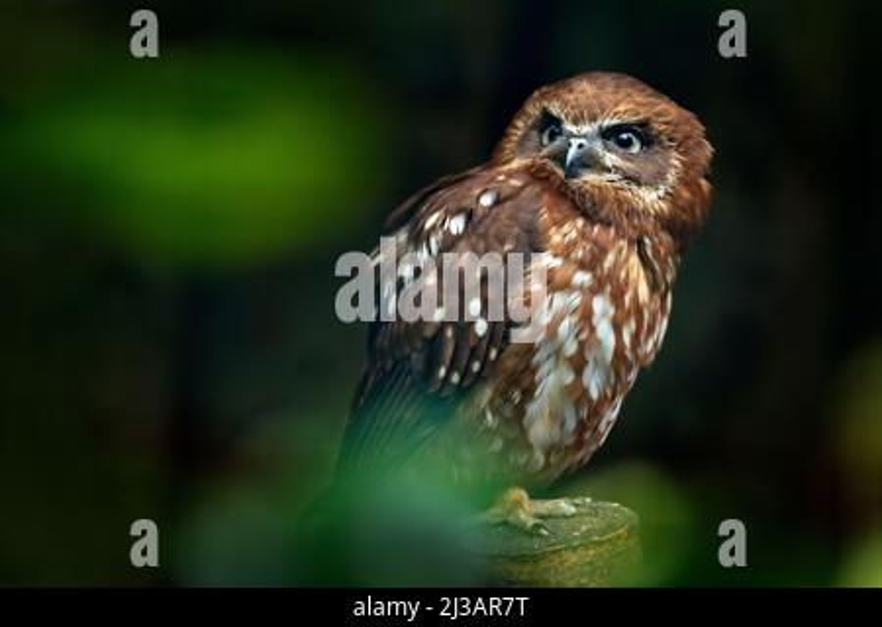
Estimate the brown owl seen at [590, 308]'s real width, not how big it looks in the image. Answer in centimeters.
13.5 cm, roughly.

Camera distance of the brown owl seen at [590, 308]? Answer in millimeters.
It's roughly 972 mm from the lens.

